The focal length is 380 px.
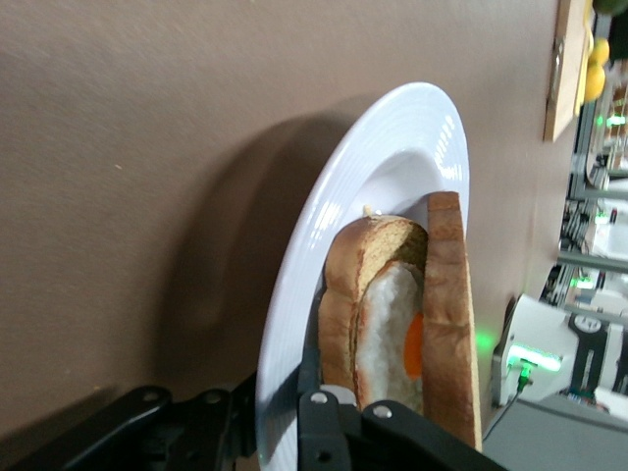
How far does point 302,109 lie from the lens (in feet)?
0.576

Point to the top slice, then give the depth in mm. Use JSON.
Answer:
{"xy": [451, 314], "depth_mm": 169}

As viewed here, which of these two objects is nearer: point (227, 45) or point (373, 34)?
point (227, 45)

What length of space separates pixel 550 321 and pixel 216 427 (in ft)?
2.366

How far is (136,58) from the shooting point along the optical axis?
11.4 centimetres

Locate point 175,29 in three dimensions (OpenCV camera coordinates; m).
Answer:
(-0.046, -0.068, 0.122)

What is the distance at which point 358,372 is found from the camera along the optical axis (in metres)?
0.172

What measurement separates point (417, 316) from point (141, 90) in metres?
0.157

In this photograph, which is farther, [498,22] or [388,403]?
[498,22]

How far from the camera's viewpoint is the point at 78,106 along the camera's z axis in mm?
104

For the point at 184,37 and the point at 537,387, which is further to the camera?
the point at 537,387

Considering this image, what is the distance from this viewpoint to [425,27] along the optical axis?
0.847 ft

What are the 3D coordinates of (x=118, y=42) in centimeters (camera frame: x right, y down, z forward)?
(-5.8, -5.7, 10.9)

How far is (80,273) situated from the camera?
11.1 cm

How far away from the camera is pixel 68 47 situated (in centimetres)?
10.0

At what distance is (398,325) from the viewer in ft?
0.620

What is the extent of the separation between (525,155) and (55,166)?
63.8cm

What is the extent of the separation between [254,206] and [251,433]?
92 millimetres
